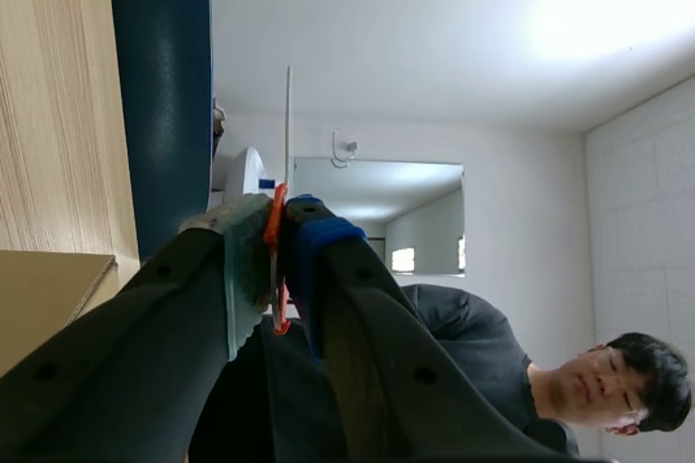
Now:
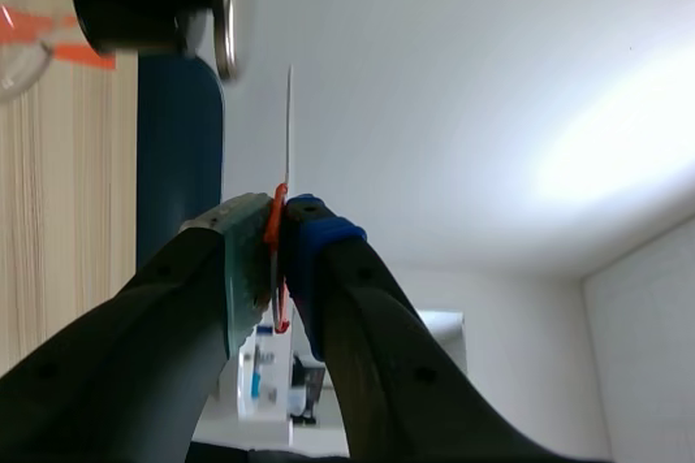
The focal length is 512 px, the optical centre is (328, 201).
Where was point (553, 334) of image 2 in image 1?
[550, 187]
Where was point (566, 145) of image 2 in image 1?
out of view
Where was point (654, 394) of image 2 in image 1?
[640, 242]
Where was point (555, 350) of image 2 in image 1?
[550, 202]
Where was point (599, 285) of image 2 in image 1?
[601, 138]
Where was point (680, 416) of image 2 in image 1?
[661, 261]
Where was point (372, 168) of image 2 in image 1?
[375, 13]
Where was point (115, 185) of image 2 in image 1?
[87, 17]
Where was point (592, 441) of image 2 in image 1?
[576, 283]
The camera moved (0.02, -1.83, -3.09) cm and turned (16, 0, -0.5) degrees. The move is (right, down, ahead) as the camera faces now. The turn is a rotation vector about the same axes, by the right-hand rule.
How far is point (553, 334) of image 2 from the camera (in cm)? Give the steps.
In image 1: (550, 187)
Lens distortion: small
Corrected for the turn = (550, 187) rotated by (-16, 0, 0.5) degrees = (557, 335)
Disparity in x = 557 − 553 = 4 px, too small to triangulate
Depth by eye ≈ 264.6 cm
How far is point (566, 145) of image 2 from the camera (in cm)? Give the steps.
In image 1: out of view, so can't triangulate
Depth by eye ≈ 166.5 cm
